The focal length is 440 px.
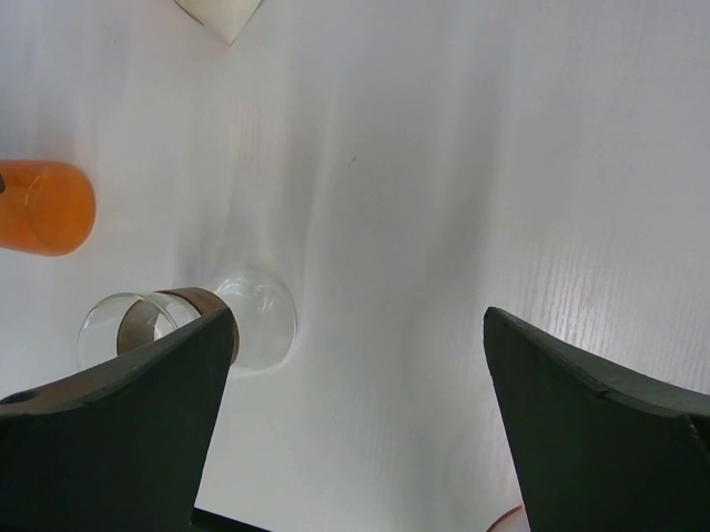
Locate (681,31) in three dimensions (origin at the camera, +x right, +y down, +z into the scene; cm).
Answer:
(20.4, -15.1, 27.2)

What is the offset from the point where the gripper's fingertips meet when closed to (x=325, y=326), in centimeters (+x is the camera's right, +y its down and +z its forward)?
(-2.6, 2.9, 19.5)

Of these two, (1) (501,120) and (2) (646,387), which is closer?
(2) (646,387)

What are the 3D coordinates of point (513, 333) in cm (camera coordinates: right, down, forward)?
(4.3, 1.8, 12.2)

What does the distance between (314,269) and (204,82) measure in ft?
0.62

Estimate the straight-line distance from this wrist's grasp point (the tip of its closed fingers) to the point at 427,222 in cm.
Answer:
18.6

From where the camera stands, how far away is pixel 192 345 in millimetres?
114

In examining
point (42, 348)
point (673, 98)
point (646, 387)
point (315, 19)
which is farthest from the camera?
point (42, 348)

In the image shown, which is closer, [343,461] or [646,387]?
[646,387]

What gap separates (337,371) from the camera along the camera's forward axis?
0.34 m

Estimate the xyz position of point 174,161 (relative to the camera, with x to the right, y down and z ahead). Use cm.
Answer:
(-16.3, -9.5, 38.0)

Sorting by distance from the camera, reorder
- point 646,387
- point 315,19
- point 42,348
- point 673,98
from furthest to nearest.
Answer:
point 42,348, point 315,19, point 673,98, point 646,387

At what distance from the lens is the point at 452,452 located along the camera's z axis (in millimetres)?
320

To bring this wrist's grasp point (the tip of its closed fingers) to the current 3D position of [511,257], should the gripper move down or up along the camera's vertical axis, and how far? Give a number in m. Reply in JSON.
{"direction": "up", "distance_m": 0.025}

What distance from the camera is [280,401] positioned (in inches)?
14.10

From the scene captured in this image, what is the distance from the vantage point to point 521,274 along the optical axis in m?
0.30

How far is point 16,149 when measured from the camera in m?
0.43

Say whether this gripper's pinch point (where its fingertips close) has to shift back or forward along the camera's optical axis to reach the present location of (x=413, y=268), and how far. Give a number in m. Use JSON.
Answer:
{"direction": "forward", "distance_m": 0.175}

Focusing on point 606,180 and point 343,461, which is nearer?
point 606,180

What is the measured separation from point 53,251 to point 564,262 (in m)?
0.43

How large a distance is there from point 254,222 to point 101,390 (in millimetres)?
290

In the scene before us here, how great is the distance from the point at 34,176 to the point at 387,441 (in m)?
0.37

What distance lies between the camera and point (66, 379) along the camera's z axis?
87 mm

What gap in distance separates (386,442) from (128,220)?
0.987ft

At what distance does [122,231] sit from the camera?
0.40m

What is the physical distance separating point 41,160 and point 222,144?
0.611 ft

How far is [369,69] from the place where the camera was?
0.33 metres
